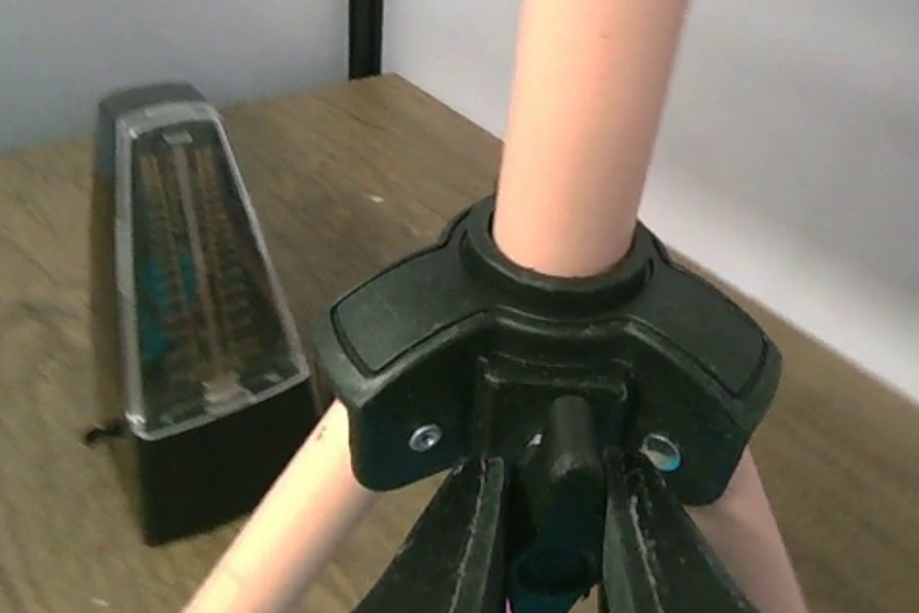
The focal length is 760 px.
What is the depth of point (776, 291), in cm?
57.3
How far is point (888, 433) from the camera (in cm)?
48.2
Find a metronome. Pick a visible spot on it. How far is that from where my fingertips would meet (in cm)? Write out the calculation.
Where the fingertips would meet: pixel (553, 500), depth: about 9.5 cm
Metronome: pixel (206, 396), depth: about 34.0 cm
Forward = object depth - fingertip depth = 34.0 - 9.5 = 24.5 cm
Right of the fingertips: about -15.3 cm
Down from the fingertips: about 4.2 cm
Distance = sqrt(forward^2 + right^2 + down^2) = sqrt(24.5^2 + (-15.3)^2 + 4.2^2) = 29.2 cm
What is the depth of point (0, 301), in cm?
46.9
